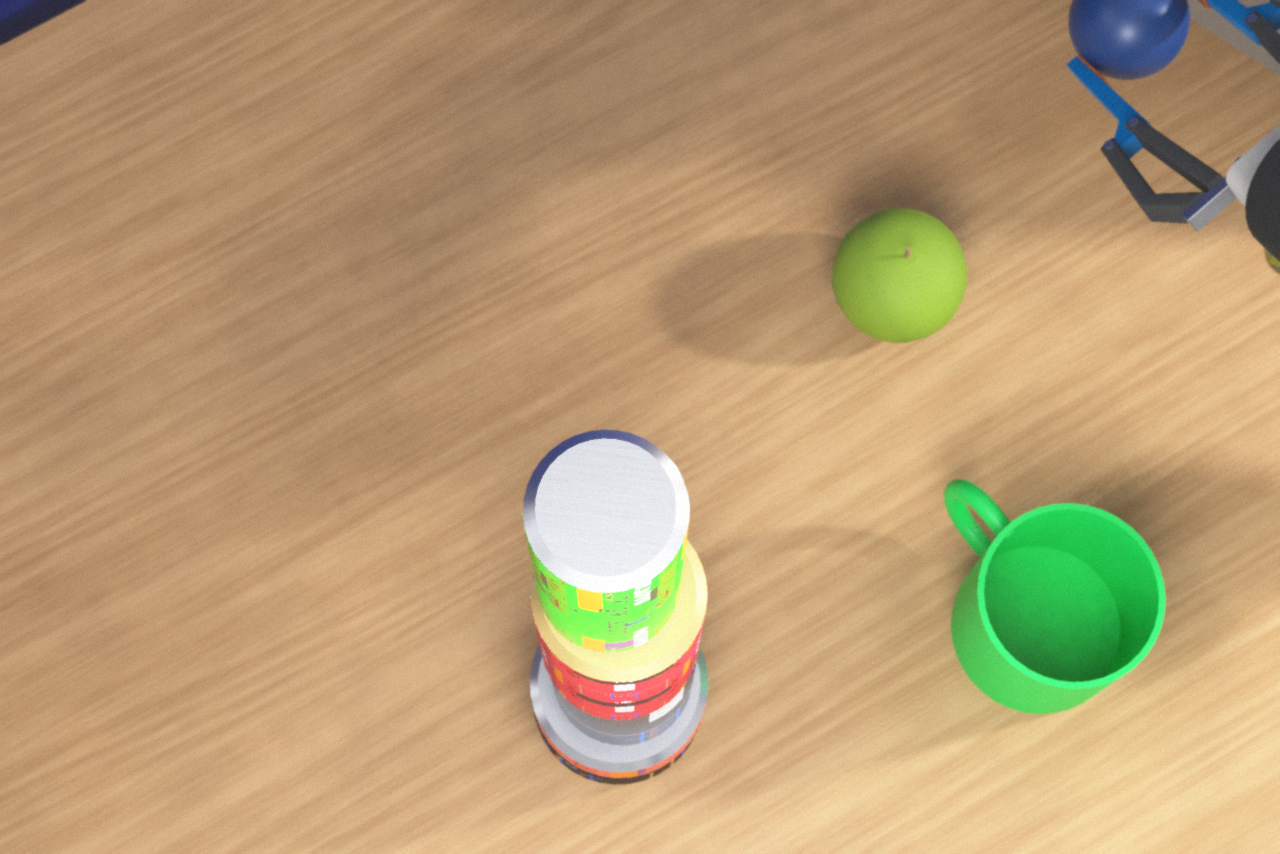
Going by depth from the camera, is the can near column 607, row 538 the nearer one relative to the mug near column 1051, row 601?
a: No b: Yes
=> b: Yes
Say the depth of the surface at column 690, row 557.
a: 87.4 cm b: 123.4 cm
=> a: 87.4 cm
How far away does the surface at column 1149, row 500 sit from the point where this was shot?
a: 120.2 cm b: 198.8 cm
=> a: 120.2 cm
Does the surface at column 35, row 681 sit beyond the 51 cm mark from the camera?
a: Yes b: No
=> a: Yes
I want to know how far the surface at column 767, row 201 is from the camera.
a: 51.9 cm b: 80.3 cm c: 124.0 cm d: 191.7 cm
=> c: 124.0 cm
